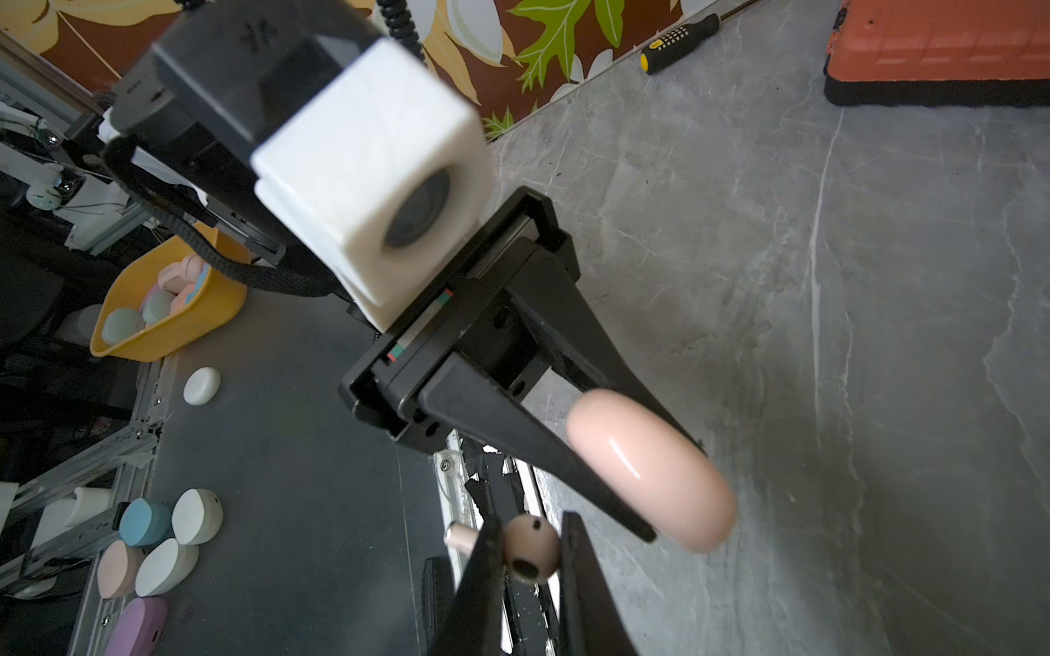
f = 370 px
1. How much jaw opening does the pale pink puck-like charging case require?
23 mm
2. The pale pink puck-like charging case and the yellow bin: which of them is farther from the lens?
the yellow bin
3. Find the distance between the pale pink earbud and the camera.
89 mm
